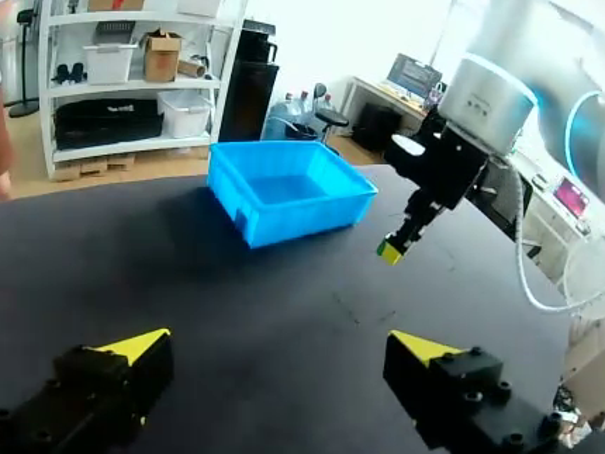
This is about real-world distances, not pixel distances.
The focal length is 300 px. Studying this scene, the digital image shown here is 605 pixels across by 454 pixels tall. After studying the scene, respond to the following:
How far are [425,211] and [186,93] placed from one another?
1928mm

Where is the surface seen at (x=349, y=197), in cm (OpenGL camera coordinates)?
(6.9, 4.3, -43.0)

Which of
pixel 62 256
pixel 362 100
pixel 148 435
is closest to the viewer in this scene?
pixel 148 435

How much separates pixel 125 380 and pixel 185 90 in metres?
2.100

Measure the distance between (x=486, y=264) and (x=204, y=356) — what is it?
58.7cm

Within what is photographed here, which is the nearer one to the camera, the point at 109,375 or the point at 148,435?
the point at 109,375

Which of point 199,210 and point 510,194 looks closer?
point 199,210

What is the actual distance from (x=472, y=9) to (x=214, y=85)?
302.6 cm

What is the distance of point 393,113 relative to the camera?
9.064 feet

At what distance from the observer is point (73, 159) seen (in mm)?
1382

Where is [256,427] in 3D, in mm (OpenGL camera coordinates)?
(-36, -176, -213)

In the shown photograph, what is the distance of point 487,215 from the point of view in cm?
154.8

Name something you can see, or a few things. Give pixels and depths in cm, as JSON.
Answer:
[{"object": "box", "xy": [290, 187], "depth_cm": 52.4}]

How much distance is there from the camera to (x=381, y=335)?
1.107 ft

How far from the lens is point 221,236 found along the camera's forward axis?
15.12 inches

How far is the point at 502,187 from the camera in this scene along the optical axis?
1.556 metres

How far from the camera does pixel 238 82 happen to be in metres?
1.790

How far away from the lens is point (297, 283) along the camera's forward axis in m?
0.363
